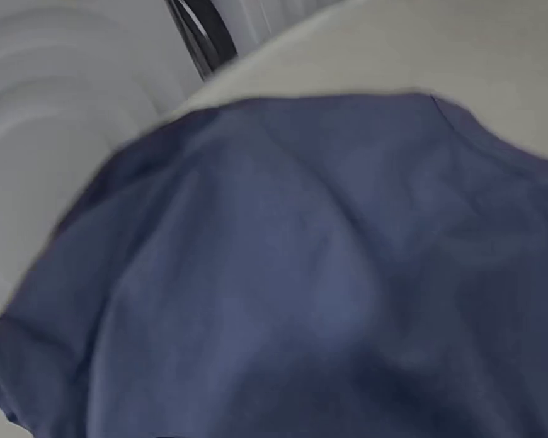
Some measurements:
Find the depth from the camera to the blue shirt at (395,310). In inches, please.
It's about 4.8 in away.
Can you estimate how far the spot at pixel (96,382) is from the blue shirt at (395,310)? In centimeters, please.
I'd say 13.3 cm.
